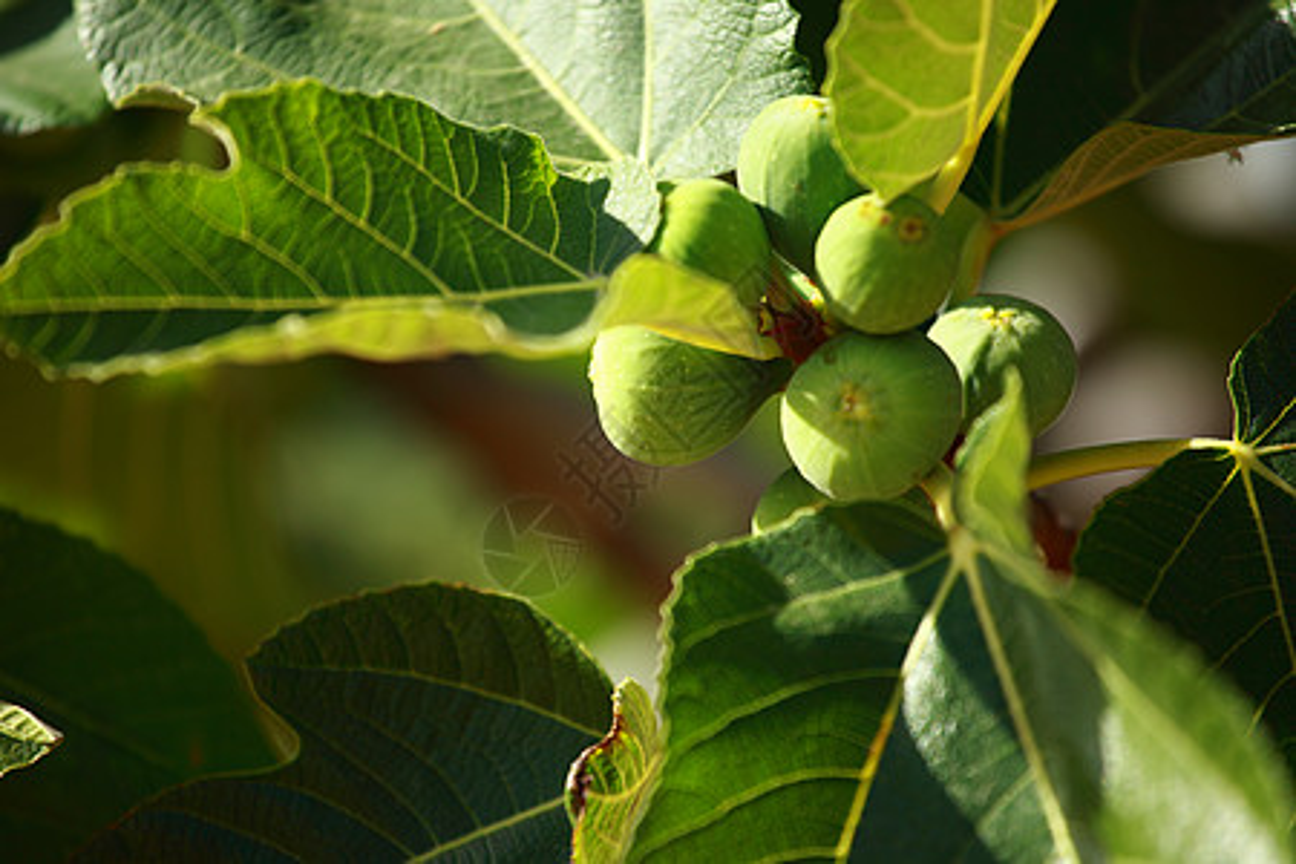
From the lens, pixel (x=1020, y=12) is about 41.2cm away.
The cluster of figs lies at roughly 44.3cm from the camera.
From the viewpoint of this photo, the stem located at (x=1110, y=459) is 45.7cm away.
Along the camera's viewing axis, the unripe fig located at (x=675, y=396) is 43.2cm out.
The range from the camera to pixel (x=914, y=407) is 41.5cm.
Judging by eye, pixel (x=226, y=200) is 40.5cm from the camera.
